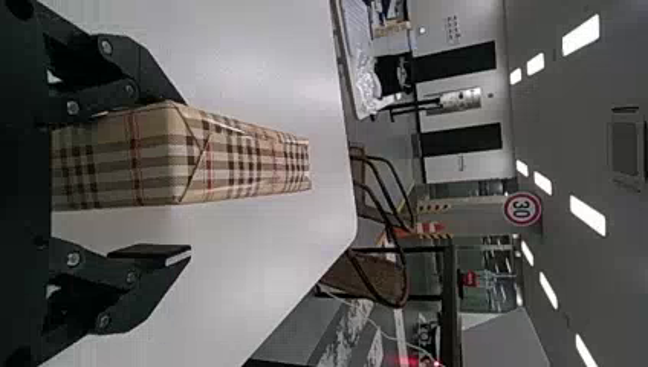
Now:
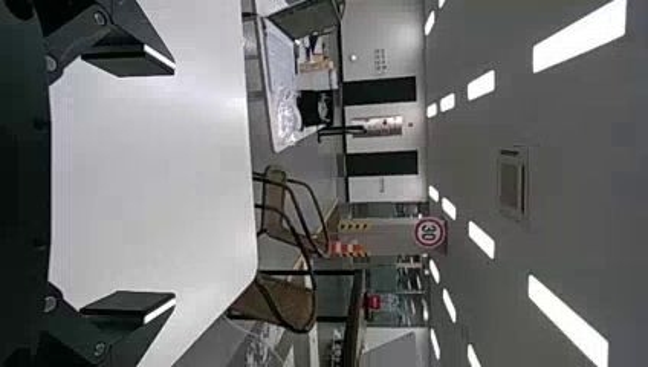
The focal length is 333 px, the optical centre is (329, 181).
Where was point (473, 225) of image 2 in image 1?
[574, 199]
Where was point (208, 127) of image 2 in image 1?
[303, 70]
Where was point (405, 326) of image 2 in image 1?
[495, 312]
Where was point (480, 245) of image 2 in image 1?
[586, 221]
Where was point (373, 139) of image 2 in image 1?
[449, 115]
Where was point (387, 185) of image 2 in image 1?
[467, 163]
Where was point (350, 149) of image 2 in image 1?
[424, 127]
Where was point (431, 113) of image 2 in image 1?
[515, 80]
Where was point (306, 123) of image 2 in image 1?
[385, 91]
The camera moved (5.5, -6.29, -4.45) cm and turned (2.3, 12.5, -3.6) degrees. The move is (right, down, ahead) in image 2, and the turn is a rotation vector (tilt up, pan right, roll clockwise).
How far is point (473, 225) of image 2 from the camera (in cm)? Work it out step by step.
Match in image 1: (574, 199)
Lens distortion: small
With the camera's turn undone = (574, 199) rotated by (-2.3, -12.5, 3.6) degrees = (475, 221)
Shift in y = 221 − 225 = -4 px, too small to triangulate
Estimated depth ≈ 565.0 cm
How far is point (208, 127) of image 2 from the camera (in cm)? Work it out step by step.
Match in image 1: (303, 70)
Lens distortion: small
With the camera's turn undone = (303, 70) rotated by (-2.3, -12.5, 3.6) degrees = (235, 77)
Shift in y = 77 − 127 = -50 px
Pixels from centre = 77 − 181 = -104 px
Depth = (focal length × move down − pixels from centre × move ahead) / shift = (333 × (-6.29) − (-104) × (-4.45)) / (-50) = (-2094.57 − 462.8) / (-50) = -2557.37 / (-50) = 51.1 cm
